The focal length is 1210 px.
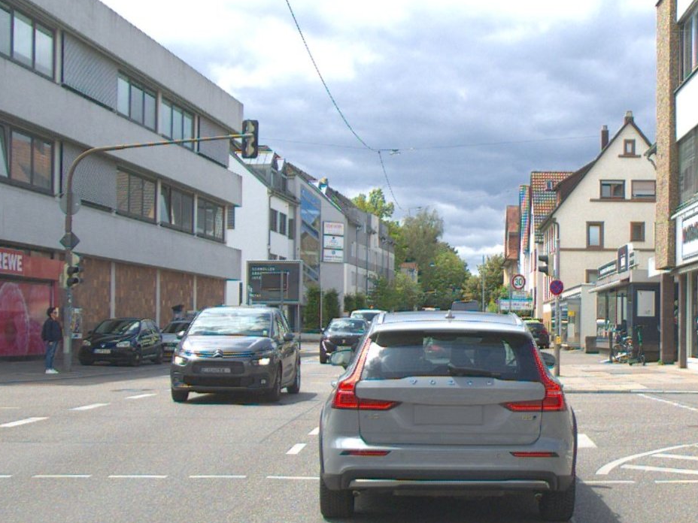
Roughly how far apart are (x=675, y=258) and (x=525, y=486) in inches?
1128

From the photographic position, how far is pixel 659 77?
37.0m

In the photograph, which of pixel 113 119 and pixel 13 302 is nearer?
pixel 13 302

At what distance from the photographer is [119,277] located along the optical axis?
158 ft

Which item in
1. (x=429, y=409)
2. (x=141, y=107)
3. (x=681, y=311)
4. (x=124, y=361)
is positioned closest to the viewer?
(x=429, y=409)

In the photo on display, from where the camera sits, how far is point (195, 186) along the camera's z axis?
55.8 meters

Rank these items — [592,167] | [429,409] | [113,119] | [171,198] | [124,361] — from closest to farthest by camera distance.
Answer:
1. [429,409]
2. [124,361]
3. [113,119]
4. [171,198]
5. [592,167]

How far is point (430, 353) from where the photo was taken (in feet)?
28.1

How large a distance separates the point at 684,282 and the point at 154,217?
24.8 meters

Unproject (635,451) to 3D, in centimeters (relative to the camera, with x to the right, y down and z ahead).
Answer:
(309, 197, 1290)

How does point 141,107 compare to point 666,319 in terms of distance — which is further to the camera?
point 141,107

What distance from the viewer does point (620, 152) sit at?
7504 centimetres

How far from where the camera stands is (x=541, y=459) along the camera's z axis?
771 cm

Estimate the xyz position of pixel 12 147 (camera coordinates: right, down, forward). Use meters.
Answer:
(-10.46, -3.37, 39.28)

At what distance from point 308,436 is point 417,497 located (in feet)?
22.8

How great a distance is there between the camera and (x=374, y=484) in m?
7.77

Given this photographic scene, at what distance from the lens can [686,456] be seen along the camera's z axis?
12.4m

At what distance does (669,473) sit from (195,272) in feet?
149

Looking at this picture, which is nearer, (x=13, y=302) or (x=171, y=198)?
(x=13, y=302)

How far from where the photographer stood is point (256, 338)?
21321 mm

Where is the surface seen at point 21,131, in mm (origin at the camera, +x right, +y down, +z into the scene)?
(-10319, -3917, 39797)

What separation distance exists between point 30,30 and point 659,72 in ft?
66.3

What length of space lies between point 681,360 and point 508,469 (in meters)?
29.6
